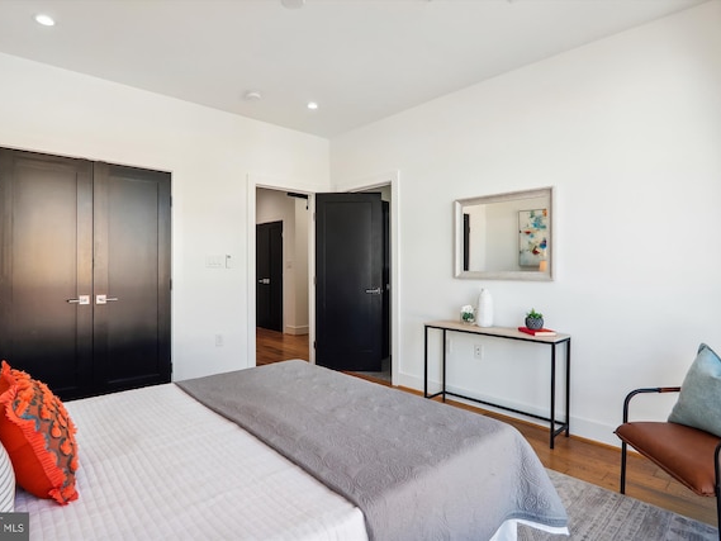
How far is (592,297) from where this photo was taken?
9.44ft

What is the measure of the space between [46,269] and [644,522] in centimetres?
413

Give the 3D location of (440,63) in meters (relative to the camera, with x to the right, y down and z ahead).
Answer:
(0.62, -1.62, 3.13)

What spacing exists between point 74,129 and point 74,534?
3.27 metres

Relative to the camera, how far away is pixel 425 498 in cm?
118

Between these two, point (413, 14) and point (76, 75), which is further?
point (76, 75)

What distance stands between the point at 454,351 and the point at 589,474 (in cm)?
145

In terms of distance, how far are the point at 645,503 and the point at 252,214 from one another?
152 inches

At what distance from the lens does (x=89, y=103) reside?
10.5 ft

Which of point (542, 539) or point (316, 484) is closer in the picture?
point (316, 484)

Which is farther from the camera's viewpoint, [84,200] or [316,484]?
[84,200]

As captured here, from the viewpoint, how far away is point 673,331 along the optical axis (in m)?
2.54

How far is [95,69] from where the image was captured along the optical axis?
3.09 metres

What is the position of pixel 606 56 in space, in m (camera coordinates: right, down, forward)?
(1.69, -1.48, 2.80)

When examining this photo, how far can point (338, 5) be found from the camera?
2386 millimetres

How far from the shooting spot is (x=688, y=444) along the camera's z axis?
5.85ft

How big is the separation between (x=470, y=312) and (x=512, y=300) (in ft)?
1.15

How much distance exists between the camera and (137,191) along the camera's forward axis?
3467 millimetres

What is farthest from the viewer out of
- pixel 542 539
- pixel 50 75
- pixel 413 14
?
pixel 50 75

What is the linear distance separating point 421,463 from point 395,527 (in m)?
0.23

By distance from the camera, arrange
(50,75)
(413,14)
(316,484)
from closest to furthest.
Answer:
(316,484)
(413,14)
(50,75)

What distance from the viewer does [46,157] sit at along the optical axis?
3013mm

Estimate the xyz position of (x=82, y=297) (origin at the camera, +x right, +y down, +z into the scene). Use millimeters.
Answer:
(-2287, 219, 3180)
